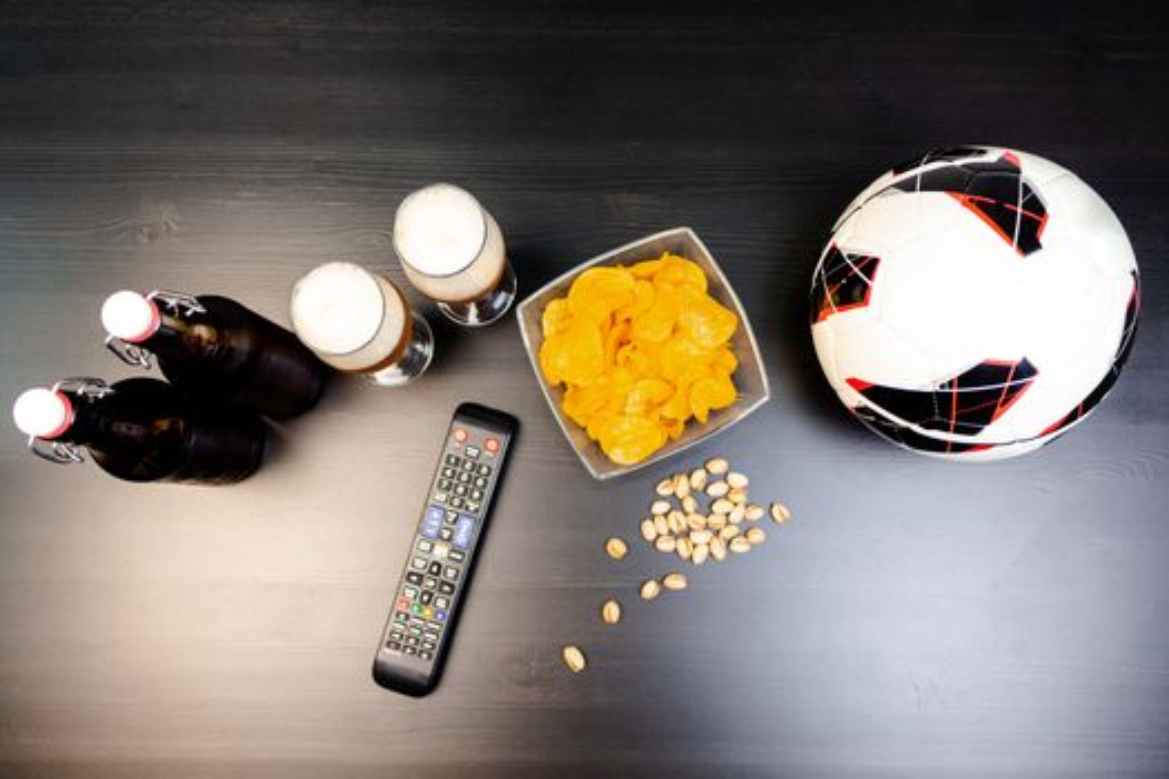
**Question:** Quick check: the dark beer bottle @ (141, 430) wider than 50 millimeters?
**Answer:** yes

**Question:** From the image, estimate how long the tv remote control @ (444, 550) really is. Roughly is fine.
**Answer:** approximately 218 millimeters

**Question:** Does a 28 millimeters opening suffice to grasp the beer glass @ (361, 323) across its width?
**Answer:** no

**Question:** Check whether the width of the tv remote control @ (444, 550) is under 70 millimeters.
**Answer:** yes

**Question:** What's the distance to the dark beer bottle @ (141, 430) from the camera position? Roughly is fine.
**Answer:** approximately 631 millimeters

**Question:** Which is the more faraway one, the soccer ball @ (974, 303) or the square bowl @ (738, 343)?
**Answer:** the square bowl

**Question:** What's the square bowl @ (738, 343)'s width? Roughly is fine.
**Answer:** approximately 162 millimeters

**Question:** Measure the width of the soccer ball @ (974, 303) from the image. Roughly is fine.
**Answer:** approximately 198 millimeters

